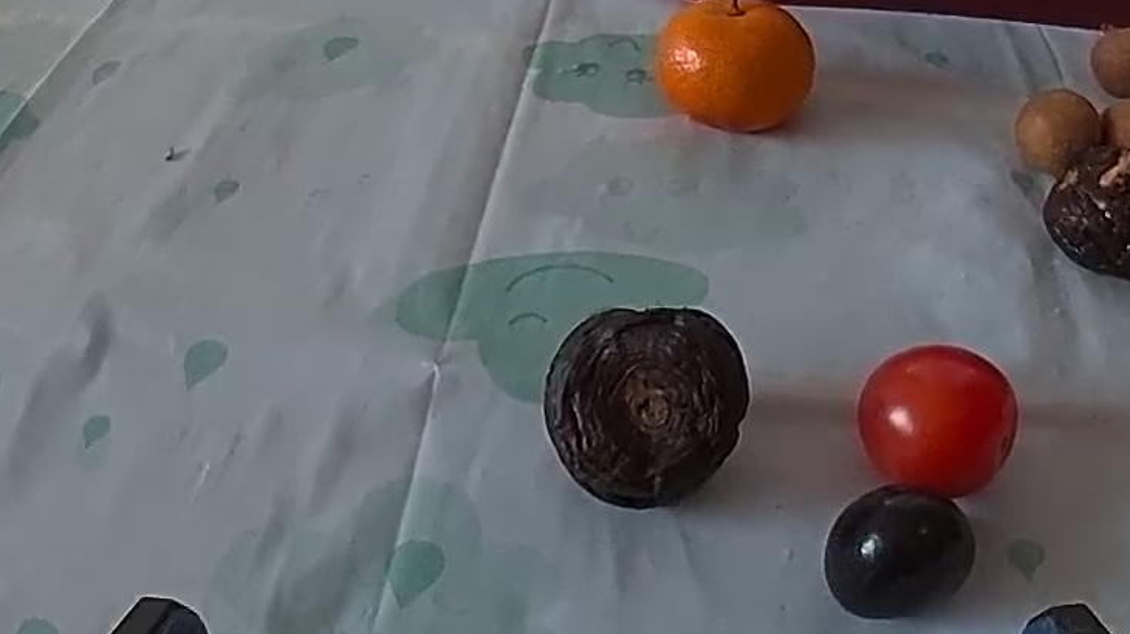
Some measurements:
Which direction should a lid resting on the red cherry tomato near (x=935, y=415) be shifted in the image to cover the dark wrinkled fruit near (x=644, y=387) instead, right or left?
(A) left
(B) right

A

If the dark wrinkled fruit near (x=644, y=387) is struck on the side facing toward the red cherry tomato near (x=935, y=415), which way does it get knocked from the camera's view, right or left?
(A) right
(B) left

B

